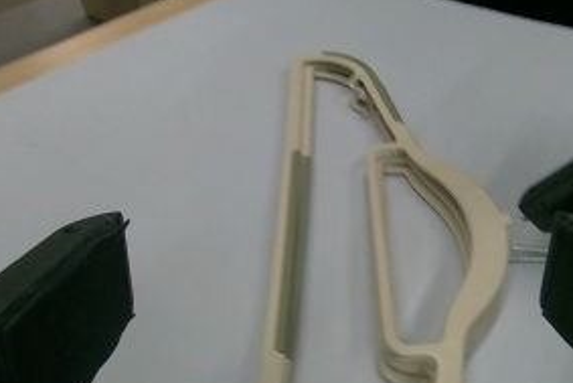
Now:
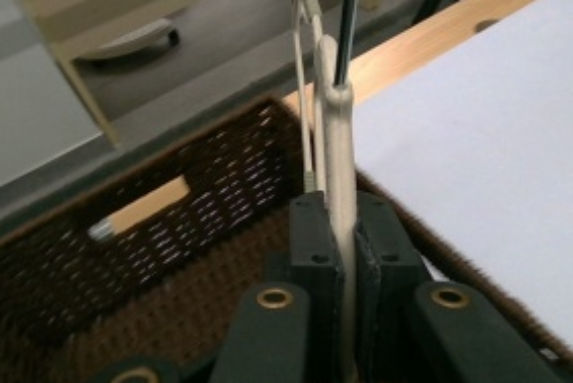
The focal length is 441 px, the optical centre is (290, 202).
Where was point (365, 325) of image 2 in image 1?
on the gripper
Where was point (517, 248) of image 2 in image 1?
hidden
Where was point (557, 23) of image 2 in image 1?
[200, 24]
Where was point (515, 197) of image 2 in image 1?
hidden
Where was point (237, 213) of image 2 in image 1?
out of view
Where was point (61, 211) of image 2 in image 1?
out of view
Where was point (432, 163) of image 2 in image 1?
out of view
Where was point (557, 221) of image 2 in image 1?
hidden
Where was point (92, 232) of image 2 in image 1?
out of view
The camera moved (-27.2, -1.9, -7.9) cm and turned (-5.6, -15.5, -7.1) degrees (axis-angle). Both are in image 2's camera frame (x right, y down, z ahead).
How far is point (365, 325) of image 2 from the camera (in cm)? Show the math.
Match in image 1: it moves with the camera, so can't triangulate
Estimated depth ~ 8.1 cm
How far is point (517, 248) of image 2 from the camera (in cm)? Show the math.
Match in image 1: hidden, so can't triangulate
Estimated depth ~ 35.7 cm
